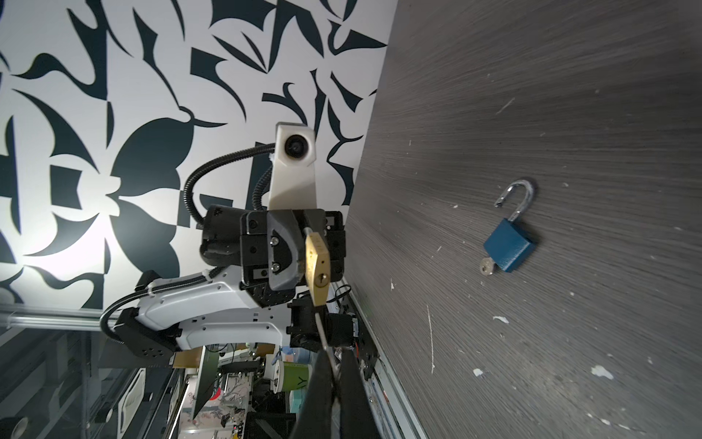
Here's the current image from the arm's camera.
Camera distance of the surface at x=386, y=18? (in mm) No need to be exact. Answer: ~670 millimeters
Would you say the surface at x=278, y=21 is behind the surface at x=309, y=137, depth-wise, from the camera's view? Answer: Yes
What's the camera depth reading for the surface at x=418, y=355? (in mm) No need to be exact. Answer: ~344 millimeters
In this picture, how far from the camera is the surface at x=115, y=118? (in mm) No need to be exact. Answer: ~587 millimeters
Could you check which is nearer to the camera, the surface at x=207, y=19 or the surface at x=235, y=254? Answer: The surface at x=235, y=254
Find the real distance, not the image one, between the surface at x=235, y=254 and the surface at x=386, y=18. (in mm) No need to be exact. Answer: ~721 millimeters
